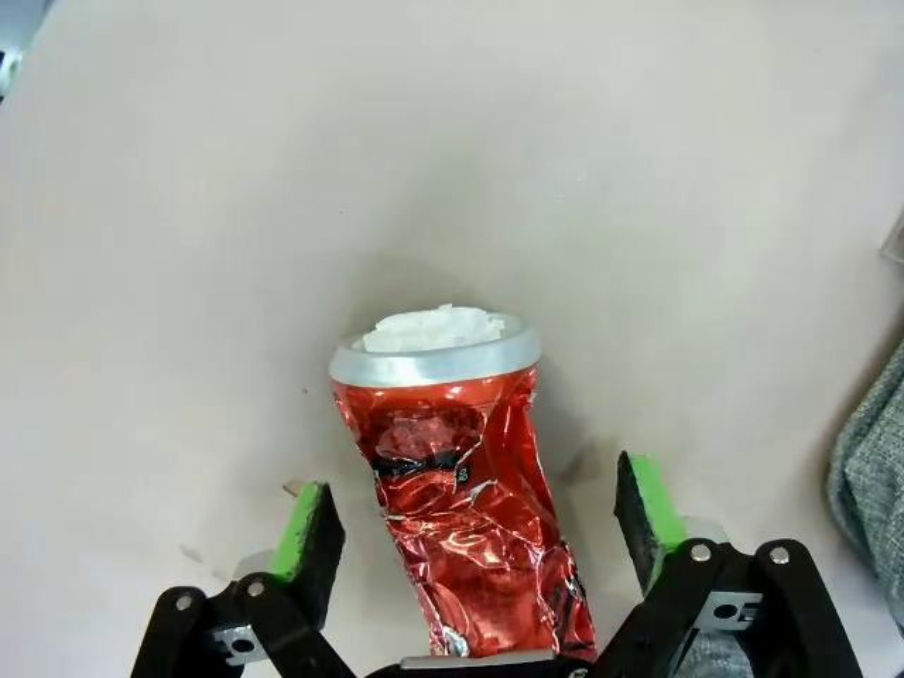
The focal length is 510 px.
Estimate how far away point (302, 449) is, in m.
0.15
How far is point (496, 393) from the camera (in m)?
0.11
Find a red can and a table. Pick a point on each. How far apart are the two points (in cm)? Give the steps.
Red can: at (445, 479), depth ≈ 11.5 cm
Table: at (212, 212), depth ≈ 13.5 cm
Gap in the image plane ≈ 9.8 cm
Depth gap = 13.5 - 11.5 = 2.0 cm
Straight-line distance = √(gap in the image plane² + depth gap²) = √(9.8² + 2.0²) = 10.0 cm
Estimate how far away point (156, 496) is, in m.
0.16
